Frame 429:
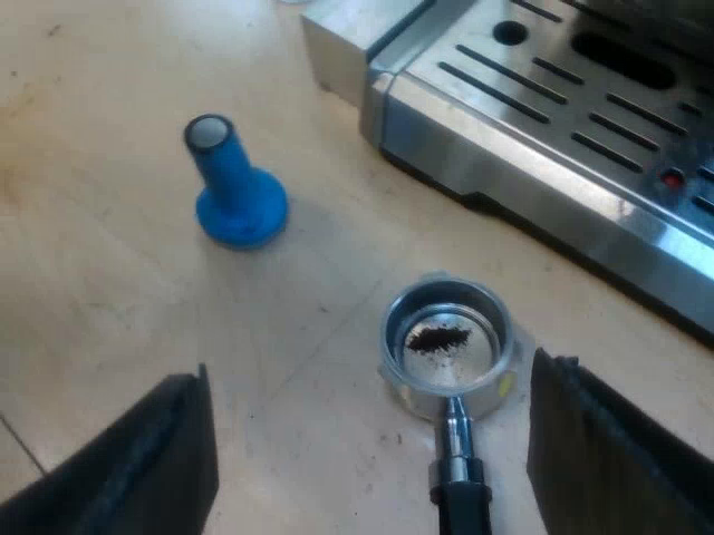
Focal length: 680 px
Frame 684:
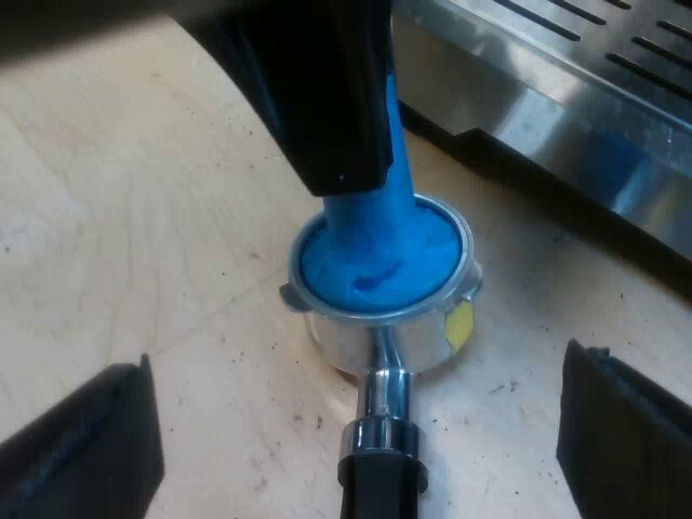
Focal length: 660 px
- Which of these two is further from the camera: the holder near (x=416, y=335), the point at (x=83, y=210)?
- the point at (x=83, y=210)
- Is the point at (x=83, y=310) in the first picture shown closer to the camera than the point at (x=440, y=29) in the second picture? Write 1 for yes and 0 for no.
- 0
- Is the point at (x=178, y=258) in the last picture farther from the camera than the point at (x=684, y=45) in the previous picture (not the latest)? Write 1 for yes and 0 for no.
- 0
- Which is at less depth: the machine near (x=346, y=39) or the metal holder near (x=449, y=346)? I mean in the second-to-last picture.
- the metal holder
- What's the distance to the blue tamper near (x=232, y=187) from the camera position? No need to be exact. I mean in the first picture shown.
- 34 centimeters
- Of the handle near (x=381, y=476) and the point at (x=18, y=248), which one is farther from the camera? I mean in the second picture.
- the point at (x=18, y=248)
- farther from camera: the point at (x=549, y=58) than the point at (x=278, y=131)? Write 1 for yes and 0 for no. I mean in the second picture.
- 1
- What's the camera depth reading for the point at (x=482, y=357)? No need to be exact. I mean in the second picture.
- 23 centimeters
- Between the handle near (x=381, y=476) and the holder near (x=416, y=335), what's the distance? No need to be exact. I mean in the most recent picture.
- 4 centimeters
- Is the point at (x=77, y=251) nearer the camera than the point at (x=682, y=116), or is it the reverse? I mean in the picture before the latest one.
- the point at (x=682, y=116)
